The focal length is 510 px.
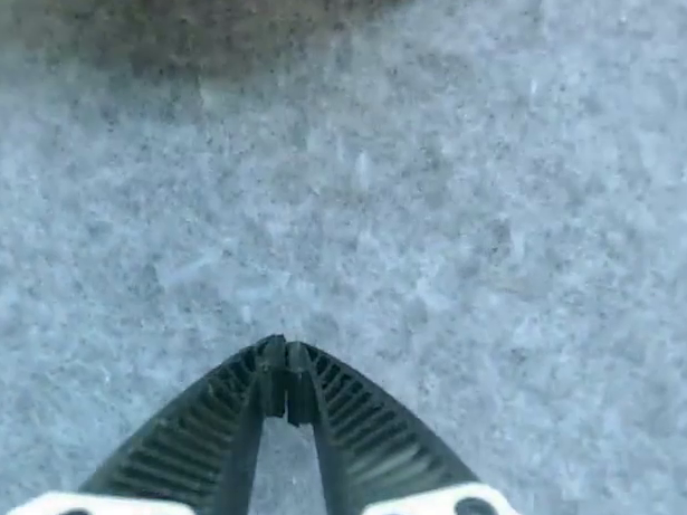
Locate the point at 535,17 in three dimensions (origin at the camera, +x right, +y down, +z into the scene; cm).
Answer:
(5.3, -6.7, 14.1)

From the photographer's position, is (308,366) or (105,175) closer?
(308,366)

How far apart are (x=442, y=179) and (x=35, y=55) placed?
13.2 cm

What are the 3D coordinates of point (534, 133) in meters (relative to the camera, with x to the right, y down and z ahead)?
(0.051, -0.033, 0.136)

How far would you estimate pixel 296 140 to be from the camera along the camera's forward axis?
0.14m

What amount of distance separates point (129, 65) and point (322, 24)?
0.06 metres

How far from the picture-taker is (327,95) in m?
0.14

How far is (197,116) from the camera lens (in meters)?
0.15

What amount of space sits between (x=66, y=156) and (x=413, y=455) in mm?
129

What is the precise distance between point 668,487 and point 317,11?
6.08 inches

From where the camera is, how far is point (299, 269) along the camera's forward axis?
0.14m

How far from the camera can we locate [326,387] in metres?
0.11

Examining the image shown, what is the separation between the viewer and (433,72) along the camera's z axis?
5.55 inches

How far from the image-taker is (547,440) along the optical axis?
0.13 meters

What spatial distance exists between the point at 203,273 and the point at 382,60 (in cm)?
7.8

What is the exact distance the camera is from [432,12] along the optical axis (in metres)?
0.14

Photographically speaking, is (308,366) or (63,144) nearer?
(308,366)

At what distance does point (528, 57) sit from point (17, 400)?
167 millimetres

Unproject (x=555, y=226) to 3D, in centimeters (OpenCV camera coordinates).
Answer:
(5.5, -0.8, 13.3)

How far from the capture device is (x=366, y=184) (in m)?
0.14
